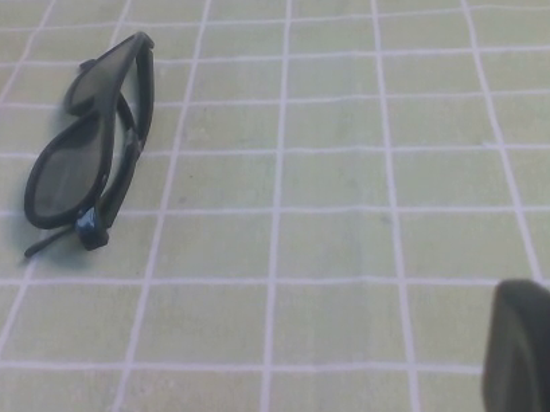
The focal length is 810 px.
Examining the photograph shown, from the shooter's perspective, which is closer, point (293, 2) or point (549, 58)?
point (549, 58)

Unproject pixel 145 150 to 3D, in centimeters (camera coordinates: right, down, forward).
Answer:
(-6.1, -2.6, 38.2)

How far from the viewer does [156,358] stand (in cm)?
29.1

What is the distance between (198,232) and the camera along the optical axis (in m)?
0.338

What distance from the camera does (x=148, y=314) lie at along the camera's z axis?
1.005 feet

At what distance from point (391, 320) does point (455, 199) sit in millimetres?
72

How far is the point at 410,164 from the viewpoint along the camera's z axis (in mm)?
365

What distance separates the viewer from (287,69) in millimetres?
428

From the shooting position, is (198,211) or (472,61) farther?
(472,61)

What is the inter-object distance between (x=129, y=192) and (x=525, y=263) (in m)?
0.167

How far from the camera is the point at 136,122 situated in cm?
38.3

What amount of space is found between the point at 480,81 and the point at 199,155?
0.479ft

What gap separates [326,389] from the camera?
0.917 feet

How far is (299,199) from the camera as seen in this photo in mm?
351

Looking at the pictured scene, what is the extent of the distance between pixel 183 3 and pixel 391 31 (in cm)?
12.8

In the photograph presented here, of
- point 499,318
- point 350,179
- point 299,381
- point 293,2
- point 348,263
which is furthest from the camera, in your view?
point 293,2

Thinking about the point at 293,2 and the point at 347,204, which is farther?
the point at 293,2

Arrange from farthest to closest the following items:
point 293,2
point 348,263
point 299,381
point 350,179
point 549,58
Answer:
point 293,2 > point 549,58 > point 350,179 > point 348,263 > point 299,381

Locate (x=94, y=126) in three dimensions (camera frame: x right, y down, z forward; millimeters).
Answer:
(-78, -34, 351)

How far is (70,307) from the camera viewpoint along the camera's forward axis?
0.310m

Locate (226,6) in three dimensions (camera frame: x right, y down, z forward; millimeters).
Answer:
(-29, -119, 482)

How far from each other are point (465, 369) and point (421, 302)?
0.032 metres

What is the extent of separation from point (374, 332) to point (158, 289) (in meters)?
0.084
